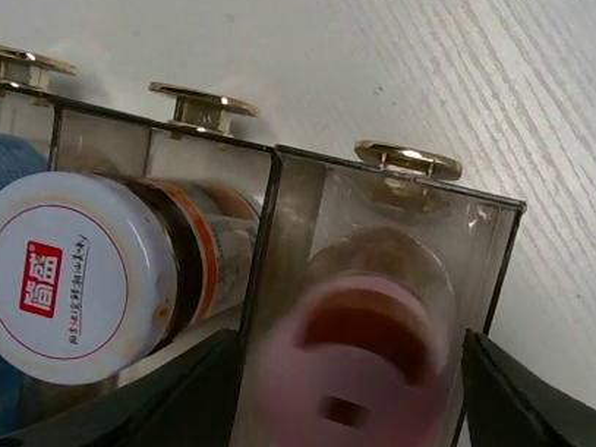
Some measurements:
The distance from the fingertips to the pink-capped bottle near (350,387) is 0.6 inches.
